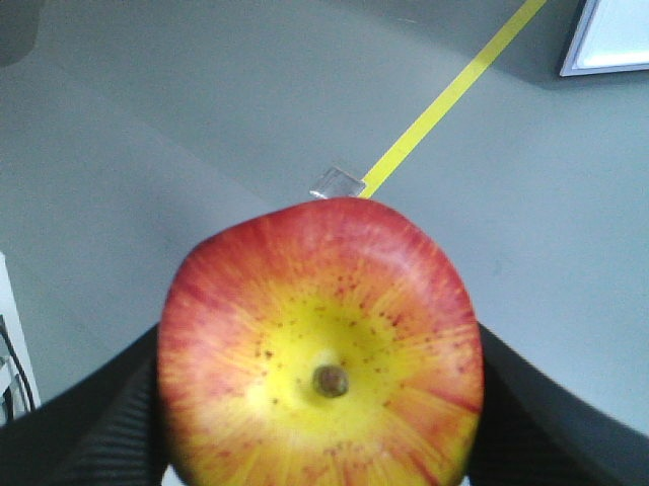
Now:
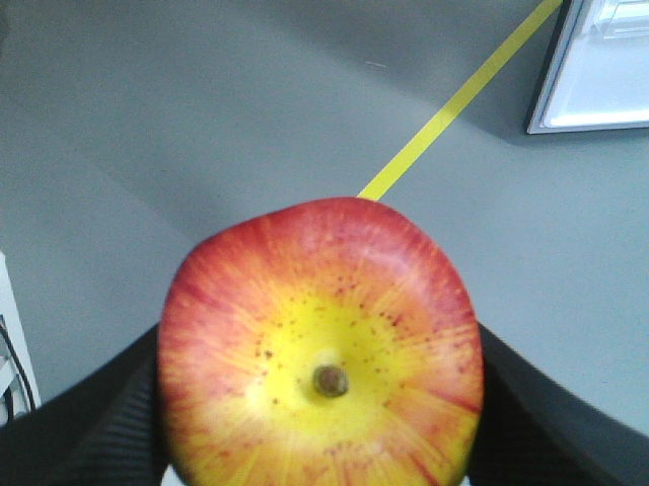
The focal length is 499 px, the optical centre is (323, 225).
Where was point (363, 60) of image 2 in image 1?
[394, 18]
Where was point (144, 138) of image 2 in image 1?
[186, 96]
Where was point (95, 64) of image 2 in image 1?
[131, 30]
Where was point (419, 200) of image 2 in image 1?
[458, 143]
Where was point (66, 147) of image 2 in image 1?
[110, 107]
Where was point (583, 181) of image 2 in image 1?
[614, 119]
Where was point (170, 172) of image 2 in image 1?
[215, 126]
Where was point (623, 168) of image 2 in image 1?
out of view
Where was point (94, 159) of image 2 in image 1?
[139, 117]
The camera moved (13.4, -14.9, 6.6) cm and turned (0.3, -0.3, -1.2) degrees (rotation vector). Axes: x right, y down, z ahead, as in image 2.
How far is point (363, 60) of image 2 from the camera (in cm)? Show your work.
In image 1: (394, 18)
Lens distortion: small
Without the rotation = (394, 18) rotated by (-0.3, 0.3, 1.2) degrees = (401, 22)
Parallax in x = 401 − 363 = 38 px
Pixels from centre = 401 − 323 = 78 px
Depth = (focal length × move right − pixels from centre × move ahead) / parallax = (499 × 13.4 − 78 × 6.6) / 38 = (6686.6 − 514.8) / 38 = 6171.8 / 38 = 162.4 cm
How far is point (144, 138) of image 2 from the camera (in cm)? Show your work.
In image 1: (186, 96)
Lens distortion: small
Without the rotation = (186, 96) rotated by (-0.3, 0.3, 1.2) degrees = (192, 96)
Parallax in x = 192 − 144 = 48 px
Pixels from centre = 192 − 323 = -131 px
Depth = (focal length × move right − pixels from centre × move ahead) / parallax = (499 × 13.4 − (-131) × 6.6) / 48 = (6686.6 − (-864.6)) / 48 = 7551.2 / 48 = 157.3 cm
